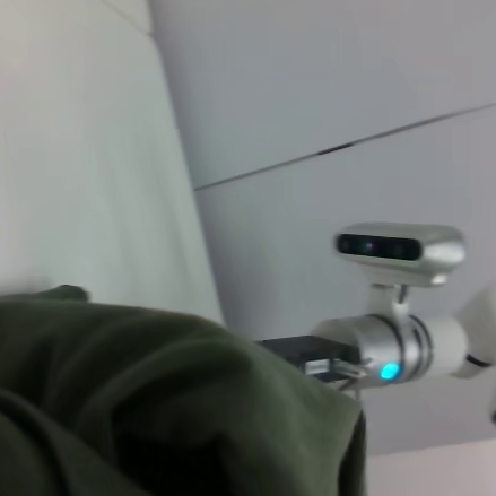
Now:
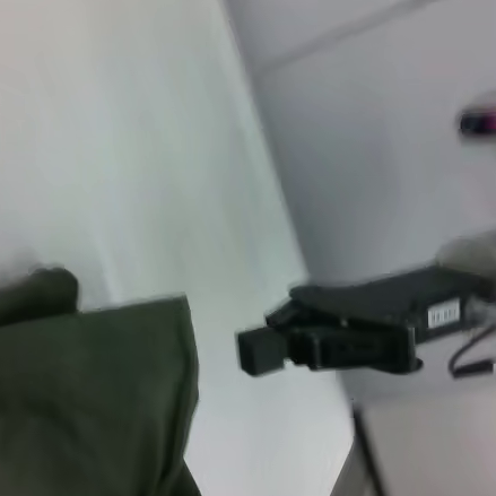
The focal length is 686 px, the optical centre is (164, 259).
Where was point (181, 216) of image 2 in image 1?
[141, 280]
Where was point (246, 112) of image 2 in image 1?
[188, 217]
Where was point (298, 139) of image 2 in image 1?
[224, 246]
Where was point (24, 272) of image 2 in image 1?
[44, 287]
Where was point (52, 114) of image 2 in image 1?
[68, 184]
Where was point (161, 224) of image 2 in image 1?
[127, 281]
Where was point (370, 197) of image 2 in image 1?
[276, 297]
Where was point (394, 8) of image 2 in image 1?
[304, 157]
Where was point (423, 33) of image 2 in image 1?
[324, 177]
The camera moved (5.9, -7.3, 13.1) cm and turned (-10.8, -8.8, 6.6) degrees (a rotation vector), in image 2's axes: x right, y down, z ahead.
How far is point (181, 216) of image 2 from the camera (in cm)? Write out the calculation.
In image 1: (141, 280)
Lens distortion: small
With the camera's turn undone = (141, 280) rotated by (10.8, 8.8, -6.6) degrees = (242, 146)
Shift in y = 146 − 216 = -70 px
Pixels from centre = 146 − 259 = -113 px
Depth = (focal length × move down − pixels from centre × move ahead) / shift = (686 × (-7.3) − (-113) × 13.1) / (-70) = (-5007.8 − (-1480.3)) / (-70) = -3527.5 / (-70) = 50.4 cm
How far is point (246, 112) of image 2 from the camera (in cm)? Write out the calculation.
In image 1: (188, 217)
Lens distortion: small
With the camera's turn undone = (188, 217) rotated by (10.8, 8.8, -6.6) degrees = (284, 73)
Shift in y = 73 − 112 = -39 px
Pixels from centre = 73 − 259 = -186 px
Depth = (focal length × move down − pixels from centre × move ahead) / shift = (686 × (-7.3) − (-186) × 13.1) / (-39) = (-5007.8 − (-2436.6)) / (-39) = -2571.2 / (-39) = 65.9 cm
